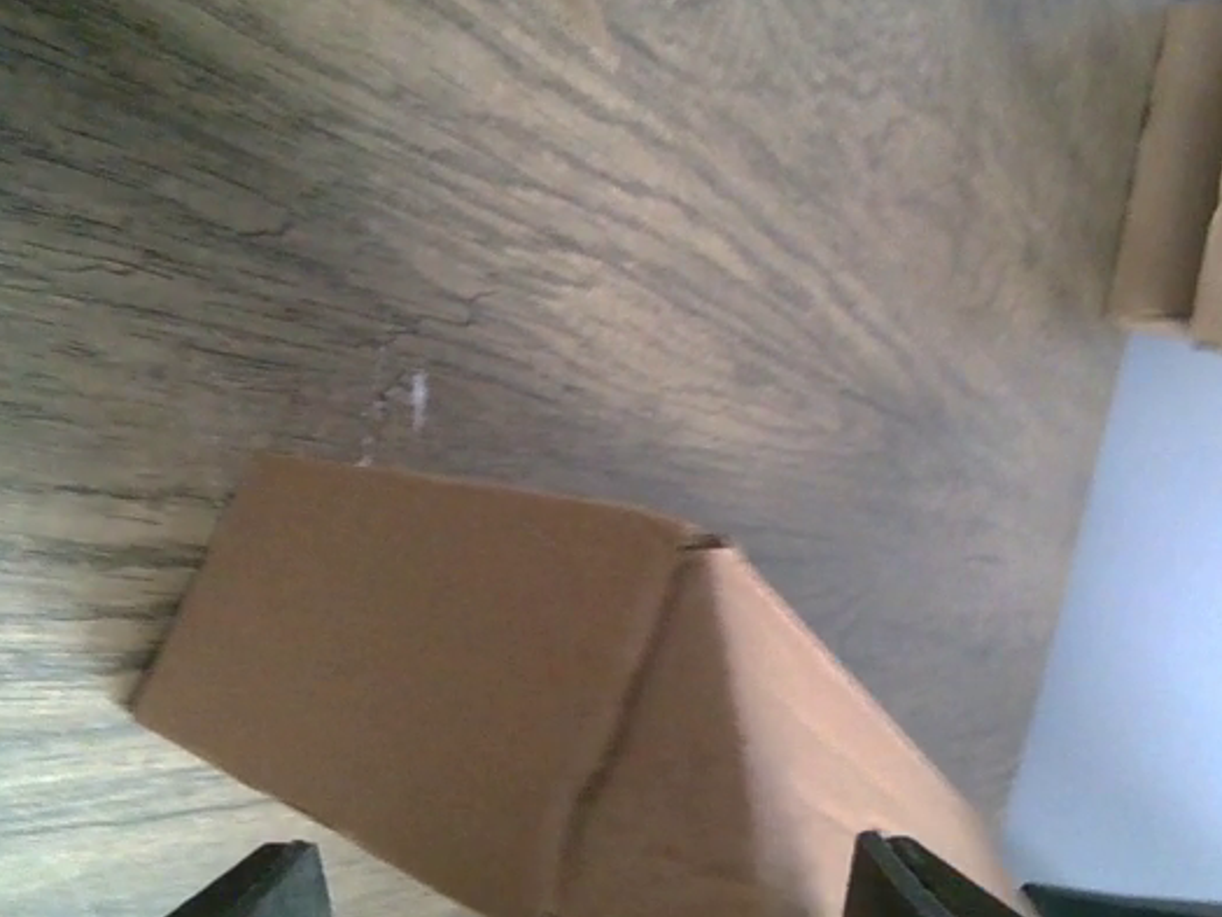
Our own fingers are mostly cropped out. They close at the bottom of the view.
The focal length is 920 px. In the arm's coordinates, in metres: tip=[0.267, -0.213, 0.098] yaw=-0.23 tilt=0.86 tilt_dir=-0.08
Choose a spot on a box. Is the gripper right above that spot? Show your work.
Box: at (556, 703)
Where the gripper would land: (586, 890)
Offset right in the picture: about 0.009 m (measured parallel to the ground, though from here the point appears left of the landing spot)
Offset up in the picture: about 0.014 m
Picture right, in the arm's axes = (cos(yaw), sin(yaw)) = (cos(-0.23), sin(-0.23)) = (0.974, -0.228)
Picture up, in the arm's axes = (-sin(yaw), cos(yaw)) = (0.228, 0.974)
Move = offset right * picture right + offset up * picture up = 0.009 * (0.974, -0.228) + 0.014 * (0.228, 0.974) = (0.012, 0.012) m
Goal = tip + move = (0.267, -0.213) + (0.012, 0.012) = (0.279, -0.201) m
Distance to move = sqrt(0.012^2 + 0.012^2) = 0.017 m
Lined up (within 0.02 m)? 0.017 < 0.02, so yes
